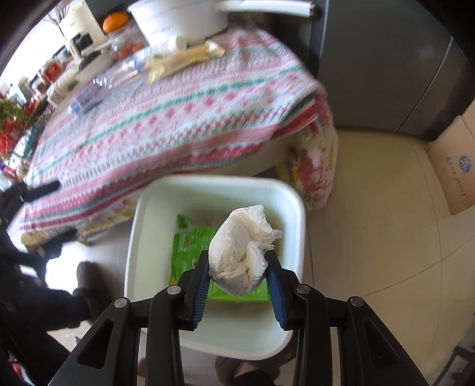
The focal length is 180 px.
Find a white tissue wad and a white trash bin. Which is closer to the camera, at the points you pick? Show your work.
White tissue wad: at (238, 264), depth ≈ 11.5 cm
White trash bin: at (251, 342), depth ≈ 19.3 cm
Compare the depths: 11.5 < 19.3
Closer: white tissue wad
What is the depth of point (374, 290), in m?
0.377
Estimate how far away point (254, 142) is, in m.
0.198
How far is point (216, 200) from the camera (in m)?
0.283
